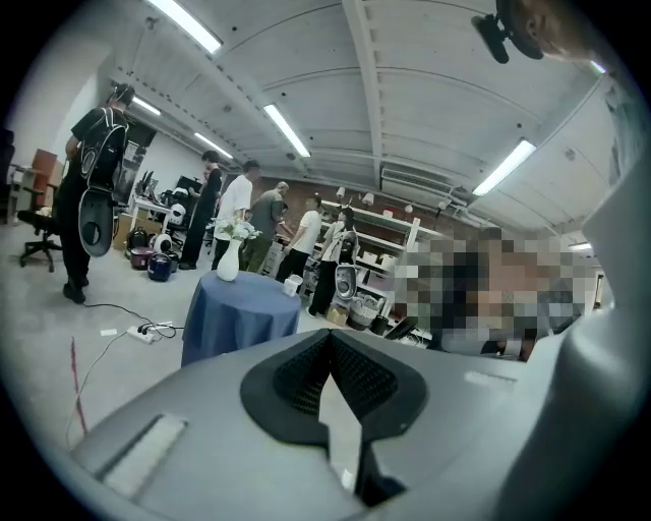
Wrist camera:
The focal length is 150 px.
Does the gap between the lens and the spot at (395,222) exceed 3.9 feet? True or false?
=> true
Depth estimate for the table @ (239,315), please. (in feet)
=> It's about 1.5 feet away.
